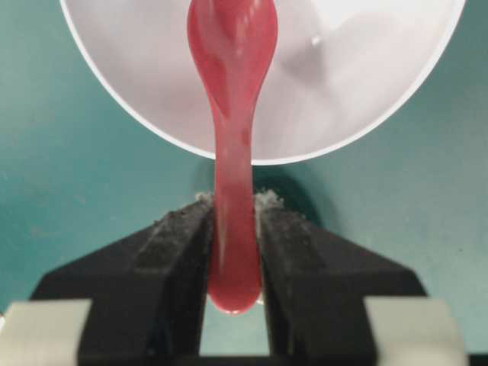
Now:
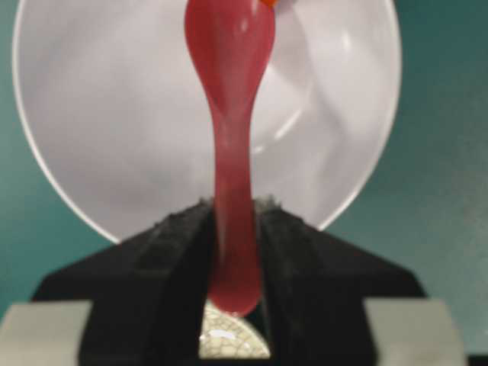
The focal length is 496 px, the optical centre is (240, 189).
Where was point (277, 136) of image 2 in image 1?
[331, 27]
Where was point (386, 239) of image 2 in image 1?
[444, 138]
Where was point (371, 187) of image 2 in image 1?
[430, 82]
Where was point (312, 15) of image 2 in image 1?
out of view
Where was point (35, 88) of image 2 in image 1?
out of view
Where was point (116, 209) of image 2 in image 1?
[165, 107]
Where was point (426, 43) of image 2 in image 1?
out of view
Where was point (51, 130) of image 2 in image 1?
[96, 23]
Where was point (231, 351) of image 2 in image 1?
hidden
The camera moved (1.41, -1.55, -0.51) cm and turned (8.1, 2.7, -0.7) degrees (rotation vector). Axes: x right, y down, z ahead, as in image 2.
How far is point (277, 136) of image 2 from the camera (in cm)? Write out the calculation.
Same point in image 1: (331, 27)
Lens distortion: small
Without the rotation = (331, 27) rotated by (-8.1, -2.7, 0.7) degrees = (306, 103)
Parallax in y = 103 - 136 = -33 px
Pixels from centre = 103 - 189 = -86 px
Depth = (focal length * move down - pixels from centre * move ahead) / parallax = (496 * (-1.55) - (-86) * (-0.51)) / (-33) = (-768.8 - 43.86) / (-33) = -812.66 / (-33) = 24.6 cm
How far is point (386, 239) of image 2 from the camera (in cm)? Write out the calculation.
Same point in image 1: (444, 138)
Lens distortion: small
Without the rotation = (444, 138) rotated by (-8.1, -2.7, 0.7) degrees = (417, 211)
Parallax in x = 417 - 386 = 31 px
Pixels from centre = 417 - 240 = 177 px
Depth = (focal length * move right - pixels from centre * move ahead) / parallax = (496 * 1.41 - 177 * (-0.51)) / 31 = (699.36 - (-90.27)) / 31 = 789.63 / 31 = 25.5 cm
